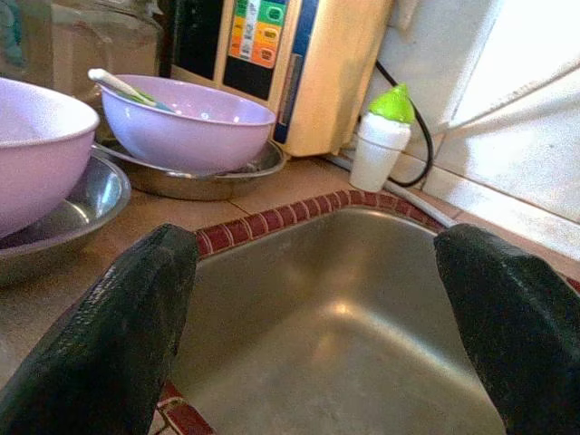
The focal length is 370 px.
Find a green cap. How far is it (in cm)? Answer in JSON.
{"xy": [393, 106], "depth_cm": 36.4}
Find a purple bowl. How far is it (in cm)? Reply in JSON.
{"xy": [216, 130], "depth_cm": 25.7}
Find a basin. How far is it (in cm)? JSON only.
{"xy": [321, 330], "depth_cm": 39.2}
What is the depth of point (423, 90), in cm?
43.6
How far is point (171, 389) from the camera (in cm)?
13.9
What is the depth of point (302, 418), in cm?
30.5
